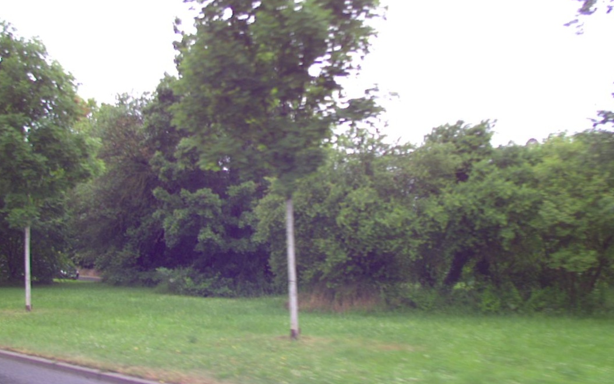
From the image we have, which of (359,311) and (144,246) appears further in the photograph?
(144,246)

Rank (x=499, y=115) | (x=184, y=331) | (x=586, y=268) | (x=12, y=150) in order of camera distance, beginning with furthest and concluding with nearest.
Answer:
(x=499, y=115) → (x=586, y=268) → (x=12, y=150) → (x=184, y=331)

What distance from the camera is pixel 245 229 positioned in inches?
886

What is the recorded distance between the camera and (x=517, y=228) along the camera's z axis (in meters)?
15.6

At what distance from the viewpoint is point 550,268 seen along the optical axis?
61.0 ft

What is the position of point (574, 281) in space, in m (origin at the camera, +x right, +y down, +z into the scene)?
(7.09, 2.38, 16.34)

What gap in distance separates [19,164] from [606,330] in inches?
503

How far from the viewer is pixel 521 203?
1552 cm

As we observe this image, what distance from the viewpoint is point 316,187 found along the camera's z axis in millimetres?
16897

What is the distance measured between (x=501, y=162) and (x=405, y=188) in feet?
9.76

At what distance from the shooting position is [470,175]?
1703cm

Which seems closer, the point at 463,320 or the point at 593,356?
the point at 593,356

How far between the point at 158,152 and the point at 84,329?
15.3 metres

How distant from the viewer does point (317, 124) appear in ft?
29.3

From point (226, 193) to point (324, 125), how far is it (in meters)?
15.4

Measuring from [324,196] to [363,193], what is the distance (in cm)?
153

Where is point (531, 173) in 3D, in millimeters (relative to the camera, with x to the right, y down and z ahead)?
(6026, -435, 16735)

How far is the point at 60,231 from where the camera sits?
2728 centimetres

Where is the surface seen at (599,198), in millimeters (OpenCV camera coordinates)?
(7193, 205, 15454)

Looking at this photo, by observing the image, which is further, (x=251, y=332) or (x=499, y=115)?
(x=499, y=115)

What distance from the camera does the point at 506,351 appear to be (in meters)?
7.46

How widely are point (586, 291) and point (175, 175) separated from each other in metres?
14.2

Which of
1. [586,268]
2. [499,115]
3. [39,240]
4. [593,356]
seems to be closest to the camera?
[593,356]
